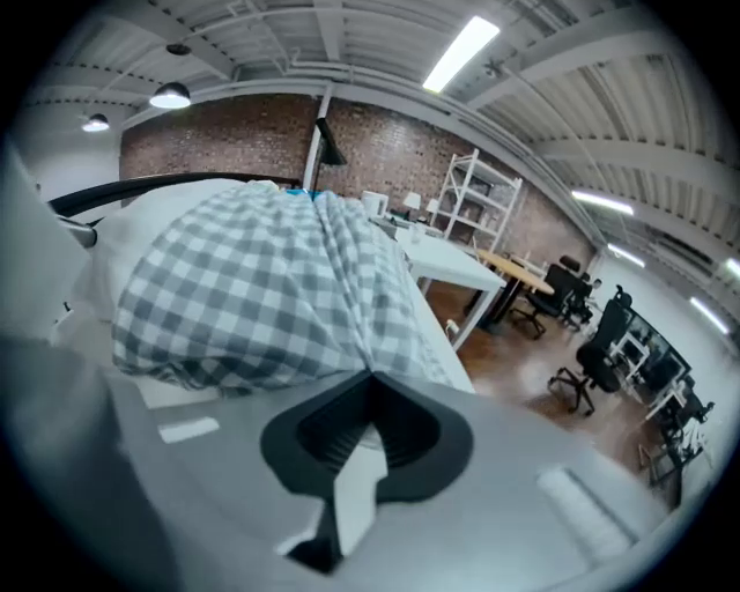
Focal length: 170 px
(1) camera to the spot at pixel <311, 139> distance pls
[cm] Format: JSON
Solution: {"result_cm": 212}
(2) Would you say the spot at pixel <445, 161> sits under 100 centimeters away from the camera? Format: JSON
Solution: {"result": false}
(3) The spot at pixel <337, 134> is how far from the camera? [cm] Format: JSON
Solution: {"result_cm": 211}
(4) Camera distance of the spot at pixel <379, 191>? [cm] Format: JSON
Solution: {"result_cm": 259}
